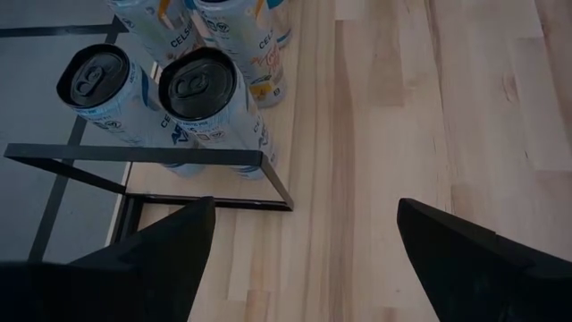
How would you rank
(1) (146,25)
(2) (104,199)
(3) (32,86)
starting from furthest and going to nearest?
(3) (32,86) → (2) (104,199) → (1) (146,25)

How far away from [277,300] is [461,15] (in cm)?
46.2

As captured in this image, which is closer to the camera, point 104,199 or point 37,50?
point 104,199

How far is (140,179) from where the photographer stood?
0.345m

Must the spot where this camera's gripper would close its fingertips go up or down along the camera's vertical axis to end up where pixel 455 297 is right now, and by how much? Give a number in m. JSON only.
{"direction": "down", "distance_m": 0.018}

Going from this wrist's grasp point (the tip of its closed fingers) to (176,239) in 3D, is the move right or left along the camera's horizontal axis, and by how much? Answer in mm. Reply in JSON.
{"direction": "left", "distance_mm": 38}

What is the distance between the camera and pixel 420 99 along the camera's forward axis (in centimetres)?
38.0

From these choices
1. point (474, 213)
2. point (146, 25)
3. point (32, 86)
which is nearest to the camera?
point (146, 25)

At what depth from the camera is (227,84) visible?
0.185m

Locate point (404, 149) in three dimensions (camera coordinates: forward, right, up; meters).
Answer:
(0.360, 0.145, 0.018)

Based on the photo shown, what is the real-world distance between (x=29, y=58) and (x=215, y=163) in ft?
6.899

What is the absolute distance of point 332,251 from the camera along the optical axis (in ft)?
1.083

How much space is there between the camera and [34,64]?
1602 mm

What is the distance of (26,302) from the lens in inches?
1.41

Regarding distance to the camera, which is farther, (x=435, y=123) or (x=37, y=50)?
(x=37, y=50)

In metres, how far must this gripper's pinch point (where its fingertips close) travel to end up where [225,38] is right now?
0.192

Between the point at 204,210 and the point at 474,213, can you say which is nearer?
the point at 204,210

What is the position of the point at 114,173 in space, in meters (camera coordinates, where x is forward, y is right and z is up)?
(0.361, -0.218, -0.012)

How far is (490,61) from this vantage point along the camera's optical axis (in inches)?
15.18

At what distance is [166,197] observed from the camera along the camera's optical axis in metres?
0.335

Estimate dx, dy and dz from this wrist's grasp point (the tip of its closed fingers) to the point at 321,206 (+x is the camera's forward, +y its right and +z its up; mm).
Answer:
(240, 30, -32)

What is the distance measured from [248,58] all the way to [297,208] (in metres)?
0.181

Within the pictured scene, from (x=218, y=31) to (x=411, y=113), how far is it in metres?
0.262

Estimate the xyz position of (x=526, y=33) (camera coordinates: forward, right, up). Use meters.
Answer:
(0.392, 0.327, 0.179)

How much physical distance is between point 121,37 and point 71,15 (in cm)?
42.1

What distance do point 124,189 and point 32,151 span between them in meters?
0.134

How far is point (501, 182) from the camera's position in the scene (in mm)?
331
